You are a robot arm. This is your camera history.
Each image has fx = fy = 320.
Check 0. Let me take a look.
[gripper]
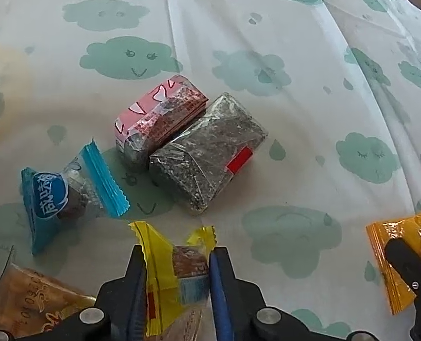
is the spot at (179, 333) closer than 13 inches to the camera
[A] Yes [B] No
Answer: [A] Yes
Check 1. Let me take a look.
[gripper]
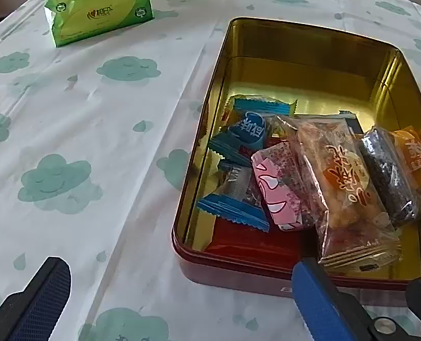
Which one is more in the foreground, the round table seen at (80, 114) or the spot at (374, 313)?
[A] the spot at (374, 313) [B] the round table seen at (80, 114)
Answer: [A] the spot at (374, 313)
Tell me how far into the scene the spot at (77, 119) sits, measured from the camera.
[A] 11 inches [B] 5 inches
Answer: [A] 11 inches
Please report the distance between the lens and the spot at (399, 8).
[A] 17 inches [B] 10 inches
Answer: [A] 17 inches
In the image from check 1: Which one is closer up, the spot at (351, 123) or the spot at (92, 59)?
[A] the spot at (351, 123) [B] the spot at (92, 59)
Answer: [A] the spot at (351, 123)
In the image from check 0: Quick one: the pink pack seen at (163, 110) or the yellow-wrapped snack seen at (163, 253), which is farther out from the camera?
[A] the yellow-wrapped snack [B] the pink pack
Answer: [B] the pink pack
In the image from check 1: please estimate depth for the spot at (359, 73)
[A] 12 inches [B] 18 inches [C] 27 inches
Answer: [A] 12 inches
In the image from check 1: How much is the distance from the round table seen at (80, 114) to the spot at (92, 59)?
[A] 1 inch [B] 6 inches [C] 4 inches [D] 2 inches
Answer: [C] 4 inches
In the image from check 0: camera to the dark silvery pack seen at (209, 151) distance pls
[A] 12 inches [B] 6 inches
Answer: [B] 6 inches
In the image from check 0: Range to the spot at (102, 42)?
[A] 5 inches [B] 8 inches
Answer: [B] 8 inches
